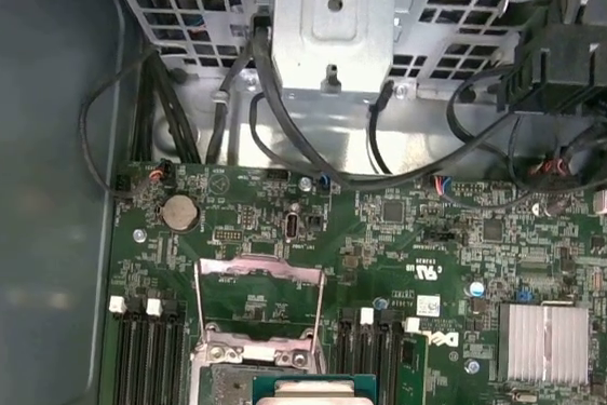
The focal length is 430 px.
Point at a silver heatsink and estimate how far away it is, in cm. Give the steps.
Pixel: (544, 339)
Edge pixels: (499, 342), (588, 346)
Span in pixels = √((588 - 499)² + (346 - 342)²) = 89 px
True span ≈ 4.6 cm
Depth = focal length × true span / span in pixels = 430 × 4.6 / 89 = 22.2 cm
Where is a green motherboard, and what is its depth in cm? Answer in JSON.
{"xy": [427, 269], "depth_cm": 24.5}
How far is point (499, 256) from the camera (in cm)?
24.5
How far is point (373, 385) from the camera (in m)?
0.158
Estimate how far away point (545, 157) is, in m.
0.243
